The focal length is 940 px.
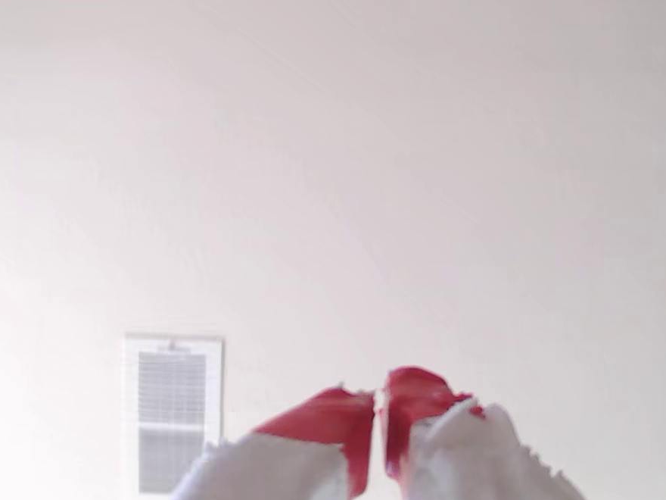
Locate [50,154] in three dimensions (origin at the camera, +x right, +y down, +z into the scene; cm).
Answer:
(-13.0, -4.3, 41.4)

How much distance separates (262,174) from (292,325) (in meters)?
0.070

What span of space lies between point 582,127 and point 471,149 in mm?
59

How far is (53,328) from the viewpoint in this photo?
41.6 cm

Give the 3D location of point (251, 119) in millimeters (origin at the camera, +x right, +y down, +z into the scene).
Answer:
(-37, -60, 424)

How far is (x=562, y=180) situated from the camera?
17.40 inches

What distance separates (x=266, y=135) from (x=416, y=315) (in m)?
0.109

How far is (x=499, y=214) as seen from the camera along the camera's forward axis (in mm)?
439

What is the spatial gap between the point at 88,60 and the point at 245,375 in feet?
0.535

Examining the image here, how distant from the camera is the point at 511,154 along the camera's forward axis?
1.439 ft

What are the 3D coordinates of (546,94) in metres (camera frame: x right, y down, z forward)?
(0.104, -0.075, 0.440)

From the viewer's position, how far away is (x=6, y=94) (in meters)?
0.411

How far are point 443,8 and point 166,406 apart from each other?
228 millimetres

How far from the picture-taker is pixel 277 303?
427 mm

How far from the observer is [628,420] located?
0.449m

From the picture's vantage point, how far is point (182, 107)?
42.0 cm

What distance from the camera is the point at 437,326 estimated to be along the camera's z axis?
1.432ft

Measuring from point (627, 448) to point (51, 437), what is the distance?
286 mm
